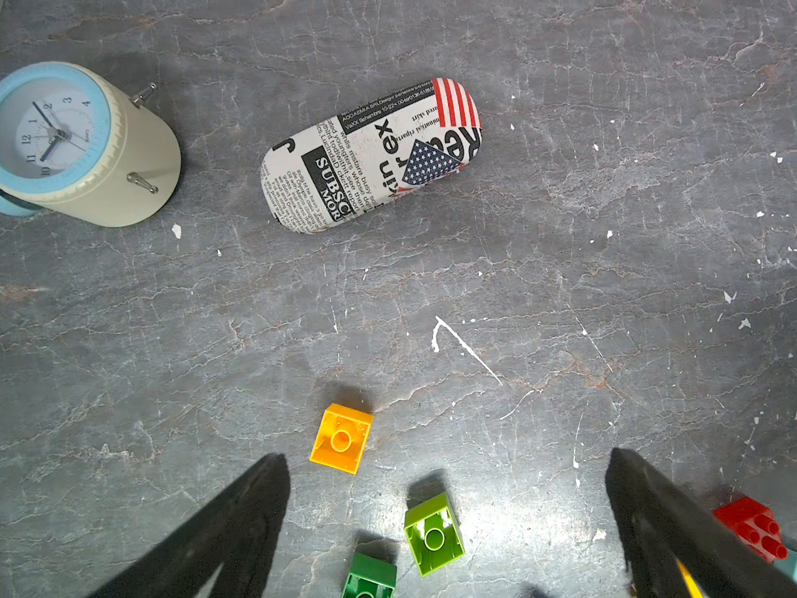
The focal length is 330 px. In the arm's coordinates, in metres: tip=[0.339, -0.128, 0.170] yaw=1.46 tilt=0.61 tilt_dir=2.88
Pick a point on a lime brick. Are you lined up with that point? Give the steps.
Lime brick: pixel (433, 532)
Spot straight below the gripper: (427, 388)
Gap right in the image ~ 0.003 m
Gap up in the image ~ -0.085 m
Image right, in the arm's axes = (cos(yaw), sin(yaw)) = (cos(1.46), sin(1.46)) = (0.111, 0.994)
Image up, in the arm's axes = (-sin(yaw), cos(yaw)) = (-0.994, 0.111)
Move = gap right * image right + gap up * image up = 0.003 * (0.111, 0.994) + (-0.085) * (-0.994, 0.111) = (0.085, -0.006) m
Goal = tip + move = (0.339, -0.128) + (0.085, -0.006) = (0.424, -0.134) m
Length of the move = sqrt(0.085**2 + (-0.006)**2) = 0.085 m
Lined up (within 0.02 m)? 0.085 >= 0.02, so no
